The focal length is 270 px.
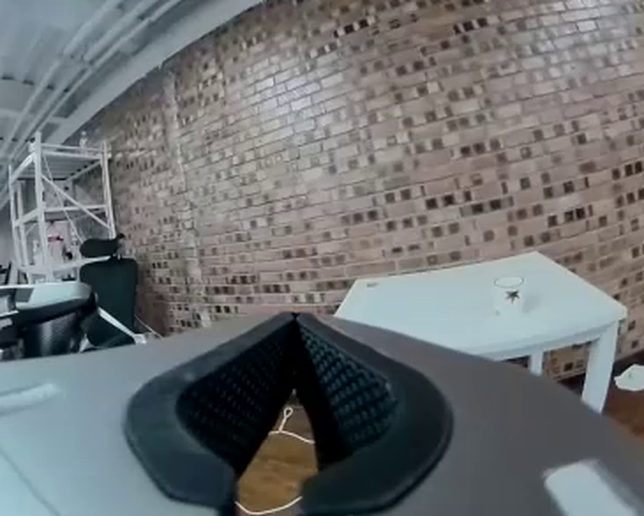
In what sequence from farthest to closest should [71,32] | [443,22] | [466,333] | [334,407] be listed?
[71,32], [443,22], [466,333], [334,407]

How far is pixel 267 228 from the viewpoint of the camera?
1372 millimetres

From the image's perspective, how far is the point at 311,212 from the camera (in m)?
1.271

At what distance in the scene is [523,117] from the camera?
872 mm

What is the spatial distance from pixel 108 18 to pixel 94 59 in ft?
1.294

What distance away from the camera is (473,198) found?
103.0cm

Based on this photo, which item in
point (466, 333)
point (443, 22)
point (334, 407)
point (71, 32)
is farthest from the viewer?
point (71, 32)

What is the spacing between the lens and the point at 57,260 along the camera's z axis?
151.9 centimetres

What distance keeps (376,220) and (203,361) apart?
1.158m

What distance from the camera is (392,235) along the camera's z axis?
1179 mm

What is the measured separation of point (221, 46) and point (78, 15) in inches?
51.83

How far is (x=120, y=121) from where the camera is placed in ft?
5.286

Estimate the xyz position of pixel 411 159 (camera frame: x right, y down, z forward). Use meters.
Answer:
(0.394, -0.404, 1.067)

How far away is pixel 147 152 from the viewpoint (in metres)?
1.564

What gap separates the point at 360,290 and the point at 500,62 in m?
1.148

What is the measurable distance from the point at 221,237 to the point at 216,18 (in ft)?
4.588

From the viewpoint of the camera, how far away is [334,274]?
4.303 feet

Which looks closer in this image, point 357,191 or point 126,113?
point 357,191

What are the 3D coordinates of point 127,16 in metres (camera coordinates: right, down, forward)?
(-1.212, -1.423, 0.954)

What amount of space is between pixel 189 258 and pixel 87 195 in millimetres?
1535

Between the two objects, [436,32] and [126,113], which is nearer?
[436,32]

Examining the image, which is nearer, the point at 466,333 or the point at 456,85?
the point at 466,333

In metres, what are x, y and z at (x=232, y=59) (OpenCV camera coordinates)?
(-0.514, -1.121, 1.194)
